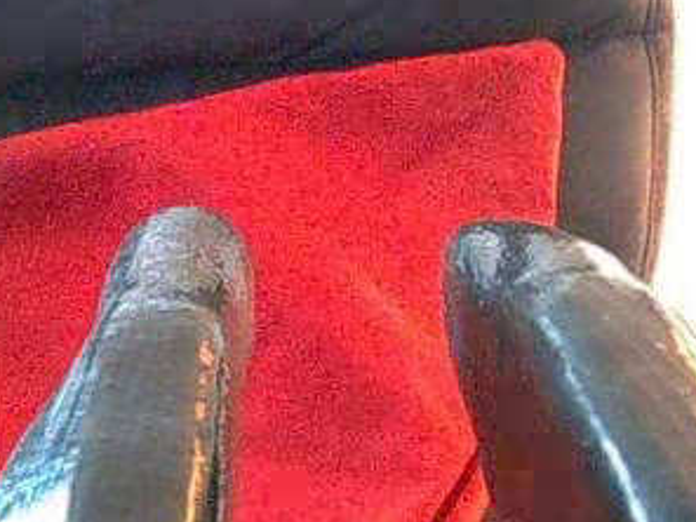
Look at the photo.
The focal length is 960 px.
> Which has the larger distance to the camera, the surface at <490, 90> or the surface at <567, 391>? Reply in plain English.
Probably the surface at <490, 90>.
> what depth is the surface at <574, 92> at
Measure in centimetres. Reply in plain English.
Roughly 49.9 centimeters from the viewpoint.
> At what distance from the camera does the surface at <396, 377> appear (centimetres)? Reply in plain English.
Depth: 39.8 centimeters.
> Please determine how far apart the surface at <137, 27> and the surface at <386, 346> are. Measure in centimetres. Reply in plain English.
Straight line: 22.7 centimeters.
> Depth estimate for the surface at <137, 27>, please. Measure in centimetres. Reply in plain English.
The surface at <137, 27> sits about 49.8 centimeters away.
